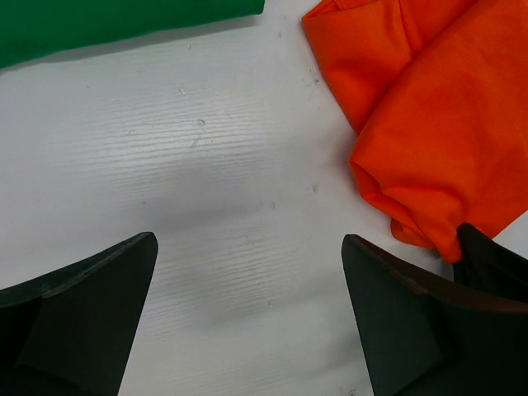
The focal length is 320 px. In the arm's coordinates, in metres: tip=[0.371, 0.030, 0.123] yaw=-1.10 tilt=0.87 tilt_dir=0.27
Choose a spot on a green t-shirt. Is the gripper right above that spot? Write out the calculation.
Green t-shirt: pixel (99, 25)
Spot straight below the gripper: (223, 220)
Offset right in the picture ≈ -0.081 m
Offset up in the picture ≈ 0.125 m
Picture right, in the arm's axes = (cos(yaw), sin(yaw)) = (cos(-1.10), sin(-1.10)) = (0.454, -0.891)
Picture up, in the arm's axes = (-sin(yaw), cos(yaw)) = (0.891, 0.454)
Move = offset right * picture right + offset up * picture up = -0.081 * (0.454, -0.891) + 0.125 * (0.891, 0.454) = (0.075, 0.129) m
Goal = tip + move = (0.371, 0.030) + (0.075, 0.129) = (0.446, 0.159) m
Length of the move = sqrt(0.075^2 + 0.129^2) = 0.149 m
Lined up (within 0.02 m)? 0.149 >= 0.02, so no
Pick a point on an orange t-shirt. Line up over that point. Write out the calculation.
Orange t-shirt: pixel (429, 124)
Spot straight below the gripper: (223, 220)
Offset right in the picture ≈ 0.148 m
Offset up in the picture ≈ 0.073 m
Picture right, in the arm's axes = (cos(yaw), sin(yaw)) = (cos(-1.10), sin(-1.10)) = (0.454, -0.891)
Picture up, in the arm's axes = (-sin(yaw), cos(yaw)) = (0.891, 0.454)
Move = offset right * picture right + offset up * picture up = 0.148 * (0.454, -0.891) + 0.073 * (0.891, 0.454) = (0.132, -0.099) m
Goal = tip + move = (0.371, 0.030) + (0.132, -0.099) = (0.503, -0.069) m
Length of the move = sqrt(0.132^2 + (-0.099)^2) = 0.165 m
Lined up before the move (within 0.02 m)? 0.165 >= 0.02, so no
